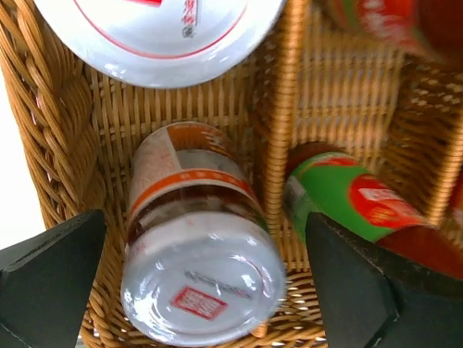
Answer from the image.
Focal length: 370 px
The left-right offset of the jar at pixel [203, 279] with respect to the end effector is 1 mm to the right.
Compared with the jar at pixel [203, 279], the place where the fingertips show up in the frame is higher.
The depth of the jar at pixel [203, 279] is 126 mm.
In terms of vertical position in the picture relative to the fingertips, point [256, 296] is further down.
